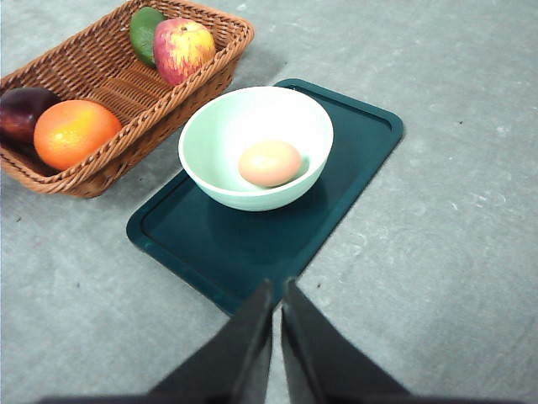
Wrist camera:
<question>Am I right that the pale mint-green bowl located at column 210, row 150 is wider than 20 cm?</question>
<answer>no</answer>
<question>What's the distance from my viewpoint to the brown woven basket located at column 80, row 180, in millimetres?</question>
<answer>325 mm</answer>
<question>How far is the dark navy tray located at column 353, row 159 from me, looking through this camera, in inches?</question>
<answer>15.1 in</answer>
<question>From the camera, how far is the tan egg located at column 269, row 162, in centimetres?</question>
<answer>32.9 cm</answer>
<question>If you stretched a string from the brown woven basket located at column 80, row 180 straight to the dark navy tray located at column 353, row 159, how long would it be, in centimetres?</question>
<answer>25.2 cm</answer>
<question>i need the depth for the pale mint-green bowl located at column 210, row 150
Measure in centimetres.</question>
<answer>35.7 cm</answer>
